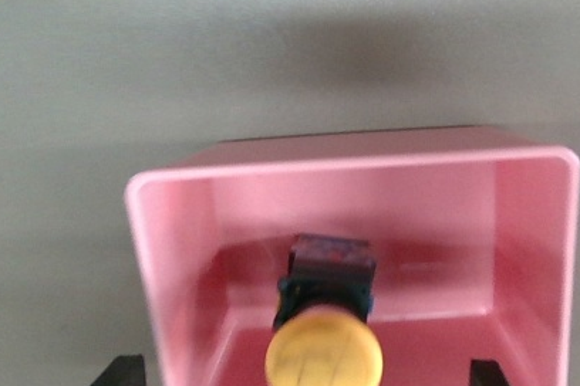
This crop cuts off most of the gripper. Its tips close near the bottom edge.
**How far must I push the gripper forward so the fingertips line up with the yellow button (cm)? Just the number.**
1.4

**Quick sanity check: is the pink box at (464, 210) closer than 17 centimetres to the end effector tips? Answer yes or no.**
yes

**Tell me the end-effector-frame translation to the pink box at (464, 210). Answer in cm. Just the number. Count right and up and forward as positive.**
6.5, 3.2, 9.5

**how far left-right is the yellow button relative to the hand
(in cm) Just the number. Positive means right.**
0.3

